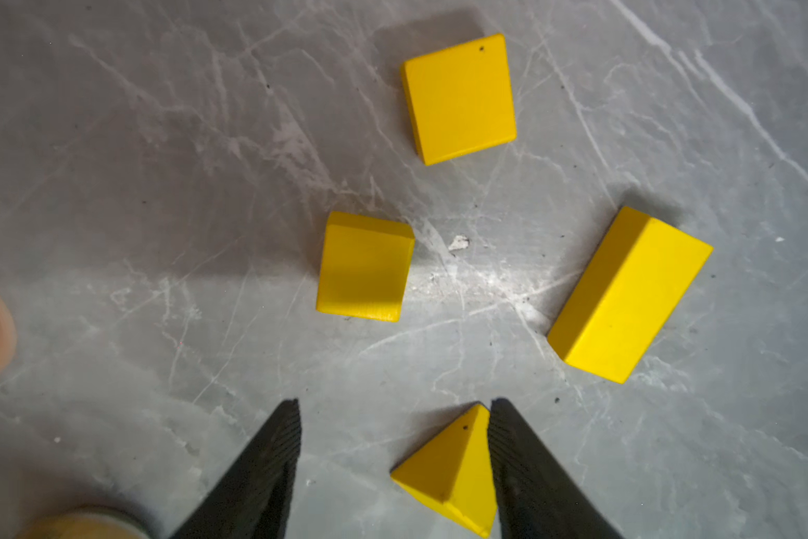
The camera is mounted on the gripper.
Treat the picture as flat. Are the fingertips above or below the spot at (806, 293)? Below
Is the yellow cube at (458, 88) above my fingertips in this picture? Yep
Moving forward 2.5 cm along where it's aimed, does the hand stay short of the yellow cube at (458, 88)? Yep
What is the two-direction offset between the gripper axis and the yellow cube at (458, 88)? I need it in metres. 0.020 m to the right / 0.074 m up
